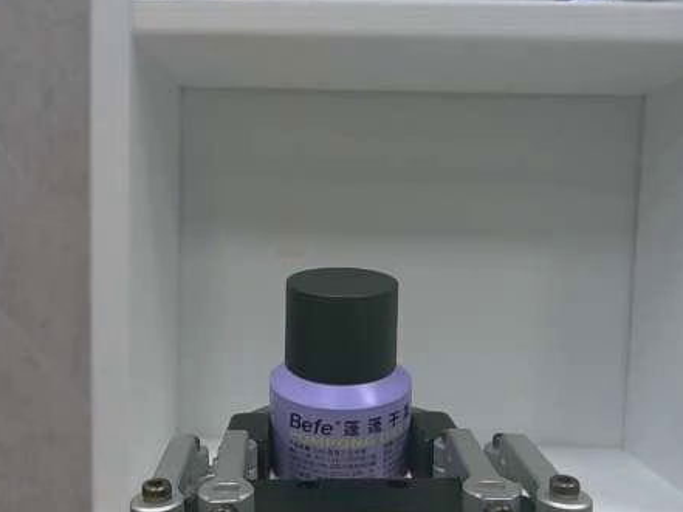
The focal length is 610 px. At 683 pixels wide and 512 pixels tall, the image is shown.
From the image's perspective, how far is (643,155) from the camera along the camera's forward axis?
35.3cm

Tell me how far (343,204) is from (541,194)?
0.115 m

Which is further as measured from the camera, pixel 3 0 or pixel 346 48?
pixel 3 0

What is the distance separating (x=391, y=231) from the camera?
35.7 centimetres

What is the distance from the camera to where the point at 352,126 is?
35.6 centimetres

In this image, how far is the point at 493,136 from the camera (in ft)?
1.171

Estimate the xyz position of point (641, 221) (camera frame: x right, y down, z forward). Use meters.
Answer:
(0.170, -0.019, 0.351)

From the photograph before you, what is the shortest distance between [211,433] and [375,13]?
245mm

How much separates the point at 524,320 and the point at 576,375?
4.5 cm

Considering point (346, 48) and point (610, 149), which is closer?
point (346, 48)

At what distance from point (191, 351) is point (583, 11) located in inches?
10.49

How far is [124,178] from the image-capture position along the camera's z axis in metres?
0.264

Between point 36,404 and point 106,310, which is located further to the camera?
point 36,404

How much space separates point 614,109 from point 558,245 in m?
0.083

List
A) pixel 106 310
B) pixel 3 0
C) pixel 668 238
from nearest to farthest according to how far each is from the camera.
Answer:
pixel 106 310 → pixel 668 238 → pixel 3 0

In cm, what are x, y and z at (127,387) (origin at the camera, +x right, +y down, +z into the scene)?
(-9.7, 6.0, 26.5)

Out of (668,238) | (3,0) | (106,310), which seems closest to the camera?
(106,310)

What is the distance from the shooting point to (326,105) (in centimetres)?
35.5

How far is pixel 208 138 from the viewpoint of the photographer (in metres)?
0.352

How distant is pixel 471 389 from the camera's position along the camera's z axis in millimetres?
360

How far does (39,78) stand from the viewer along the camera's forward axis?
0.366 m

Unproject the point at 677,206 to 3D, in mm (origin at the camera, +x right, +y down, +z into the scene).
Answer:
(170, -25, 315)

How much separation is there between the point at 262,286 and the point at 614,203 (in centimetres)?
21.0
